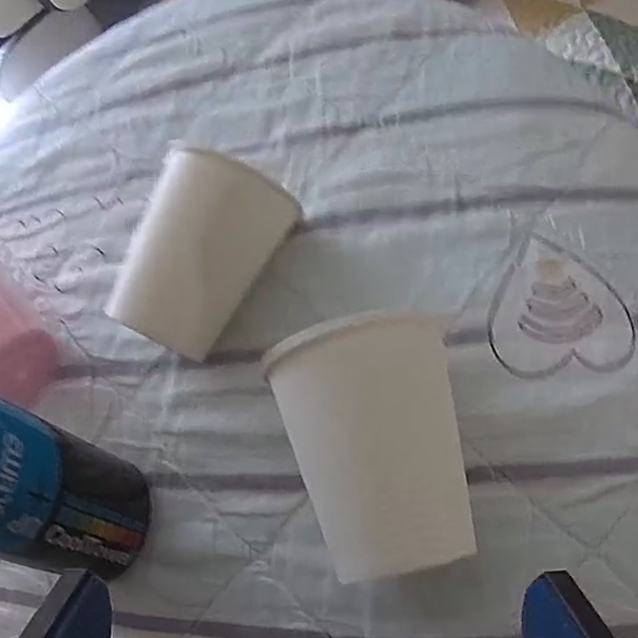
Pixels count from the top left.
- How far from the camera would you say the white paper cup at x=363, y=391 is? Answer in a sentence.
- Measured from the camera, the white paper cup at x=363, y=391 is 224 mm away.
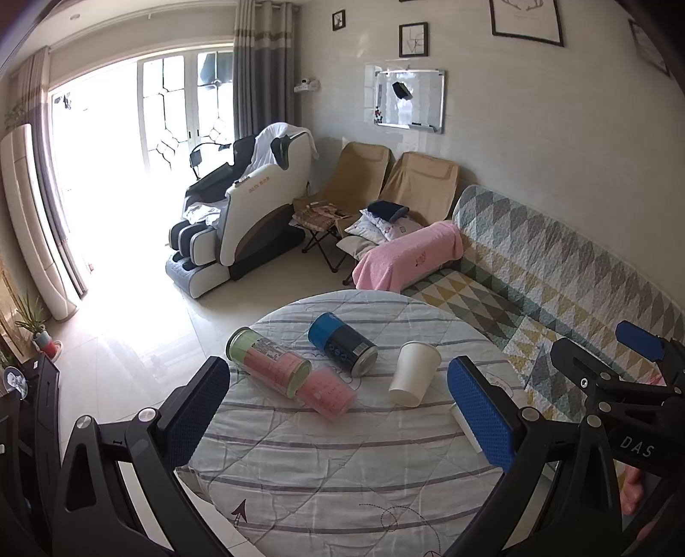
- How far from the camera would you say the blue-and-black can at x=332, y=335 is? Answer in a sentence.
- Measured from the camera, the blue-and-black can at x=332, y=335 is 427 mm away.
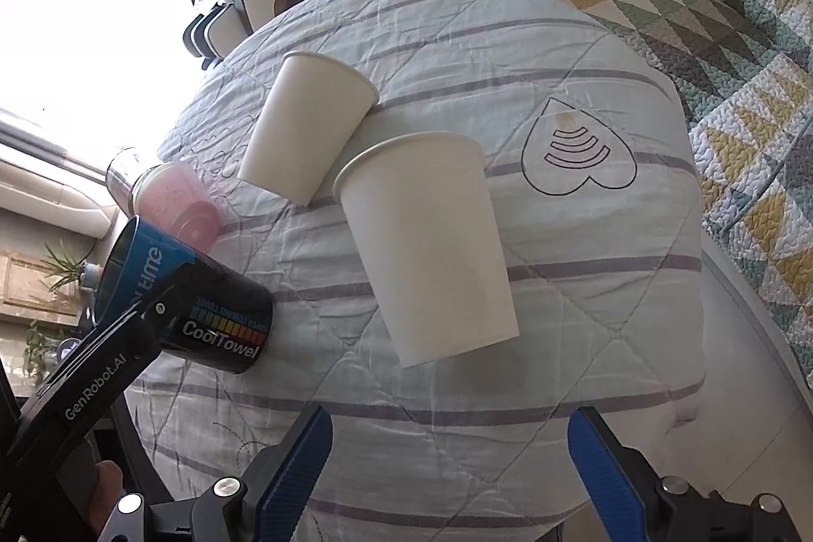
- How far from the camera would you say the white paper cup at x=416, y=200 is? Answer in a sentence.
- Measured from the camera, the white paper cup at x=416, y=200 is 140 mm away.
